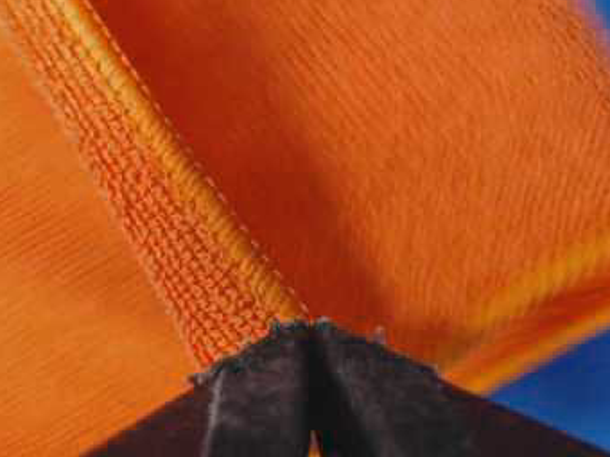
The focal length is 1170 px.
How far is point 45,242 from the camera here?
237mm

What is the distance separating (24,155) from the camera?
0.242 m

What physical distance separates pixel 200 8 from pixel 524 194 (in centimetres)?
7.5

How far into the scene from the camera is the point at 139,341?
0.231 metres

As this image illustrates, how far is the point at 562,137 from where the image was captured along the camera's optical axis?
216 mm

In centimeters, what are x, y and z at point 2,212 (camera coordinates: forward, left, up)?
(24.0, 6.3, 0.3)

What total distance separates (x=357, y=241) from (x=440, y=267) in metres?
0.017

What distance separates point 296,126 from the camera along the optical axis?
228 mm

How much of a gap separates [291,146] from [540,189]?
4.8 cm

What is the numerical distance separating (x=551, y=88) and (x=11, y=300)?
0.374ft

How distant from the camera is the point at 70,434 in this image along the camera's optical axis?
0.229 m

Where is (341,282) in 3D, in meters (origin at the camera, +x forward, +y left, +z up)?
(0.219, -0.007, -0.010)

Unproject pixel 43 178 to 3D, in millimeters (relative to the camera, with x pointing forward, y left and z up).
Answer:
(240, 54, 10)

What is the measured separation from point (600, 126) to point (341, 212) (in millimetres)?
49

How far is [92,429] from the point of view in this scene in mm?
229

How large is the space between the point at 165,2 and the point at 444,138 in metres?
0.063

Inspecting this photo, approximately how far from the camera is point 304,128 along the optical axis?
227mm

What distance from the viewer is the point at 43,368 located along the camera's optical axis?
23.2 centimetres
